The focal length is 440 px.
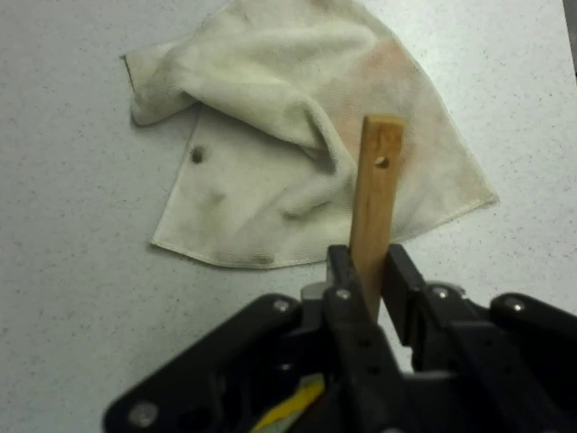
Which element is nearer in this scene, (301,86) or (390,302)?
(390,302)

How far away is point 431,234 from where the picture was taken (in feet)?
1.17

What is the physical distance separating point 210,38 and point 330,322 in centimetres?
30.1

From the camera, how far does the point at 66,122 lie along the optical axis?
37.1 cm

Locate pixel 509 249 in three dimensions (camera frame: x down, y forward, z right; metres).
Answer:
(0.027, 0.353, 0.175)

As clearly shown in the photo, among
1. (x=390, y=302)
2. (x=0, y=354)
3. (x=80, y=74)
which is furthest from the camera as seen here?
(x=80, y=74)

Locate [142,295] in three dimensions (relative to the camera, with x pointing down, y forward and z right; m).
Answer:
(0.063, 0.351, -0.117)

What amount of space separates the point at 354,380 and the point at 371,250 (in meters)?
0.08

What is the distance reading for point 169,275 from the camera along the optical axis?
353 millimetres

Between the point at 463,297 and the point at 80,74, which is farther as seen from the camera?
the point at 80,74

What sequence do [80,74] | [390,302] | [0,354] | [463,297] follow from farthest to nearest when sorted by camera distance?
1. [80,74]
2. [0,354]
3. [390,302]
4. [463,297]

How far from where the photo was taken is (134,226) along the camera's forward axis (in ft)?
1.18

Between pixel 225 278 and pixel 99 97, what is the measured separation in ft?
0.62

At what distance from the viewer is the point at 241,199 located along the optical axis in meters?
0.36

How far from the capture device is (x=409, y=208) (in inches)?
13.37

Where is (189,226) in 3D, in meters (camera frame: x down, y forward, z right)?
(0.008, 0.356, -0.080)

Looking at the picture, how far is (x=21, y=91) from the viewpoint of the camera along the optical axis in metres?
0.38

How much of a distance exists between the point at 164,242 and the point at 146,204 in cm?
3.6

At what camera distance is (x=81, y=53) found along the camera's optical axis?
0.38 metres

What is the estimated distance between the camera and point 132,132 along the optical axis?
1.211 ft

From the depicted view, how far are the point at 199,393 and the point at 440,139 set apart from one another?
321 mm

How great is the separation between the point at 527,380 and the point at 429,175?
28.2cm

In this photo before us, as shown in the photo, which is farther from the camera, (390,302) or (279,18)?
(279,18)
